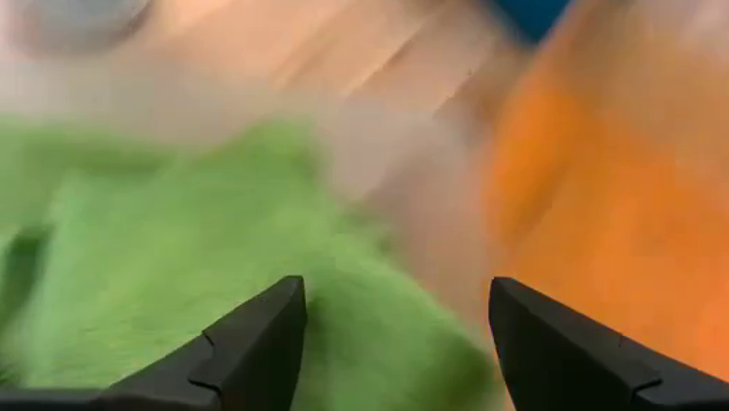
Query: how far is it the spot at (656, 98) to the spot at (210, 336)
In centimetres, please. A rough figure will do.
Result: 38 cm
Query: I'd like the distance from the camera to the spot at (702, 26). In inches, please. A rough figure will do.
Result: 16 in
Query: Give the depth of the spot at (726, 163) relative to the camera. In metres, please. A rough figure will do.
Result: 0.34 m
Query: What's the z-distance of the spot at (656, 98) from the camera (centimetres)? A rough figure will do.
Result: 35 cm
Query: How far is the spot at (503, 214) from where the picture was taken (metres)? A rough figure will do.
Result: 0.27 m
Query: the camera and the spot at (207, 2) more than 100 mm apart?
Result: yep
